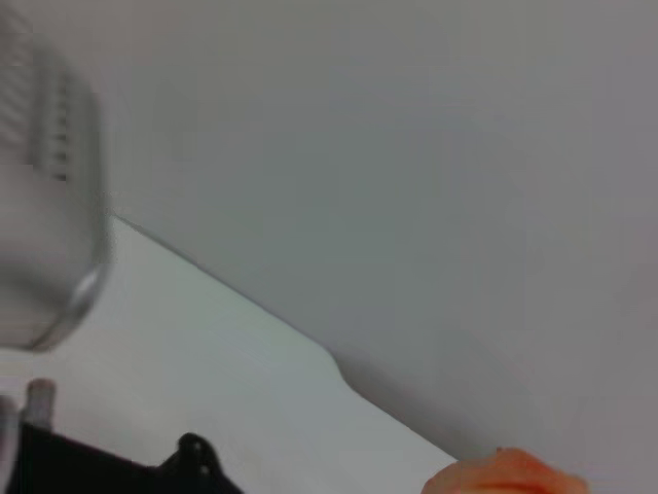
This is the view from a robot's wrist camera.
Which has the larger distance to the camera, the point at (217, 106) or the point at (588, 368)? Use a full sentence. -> From the camera's viewpoint, the farther of the point at (217, 106) and the point at (588, 368) is the point at (217, 106).
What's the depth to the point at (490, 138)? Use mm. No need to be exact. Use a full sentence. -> The point at (490, 138) sits 403 mm from the camera.
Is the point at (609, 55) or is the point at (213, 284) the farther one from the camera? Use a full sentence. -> Out of the point at (609, 55) and the point at (213, 284), the one further from the camera is the point at (213, 284).
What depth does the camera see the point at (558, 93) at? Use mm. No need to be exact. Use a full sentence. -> Along the camera's viewing axis, the point at (558, 93) is 368 mm out.
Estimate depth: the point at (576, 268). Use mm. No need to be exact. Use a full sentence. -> The camera depth at the point at (576, 268) is 391 mm.
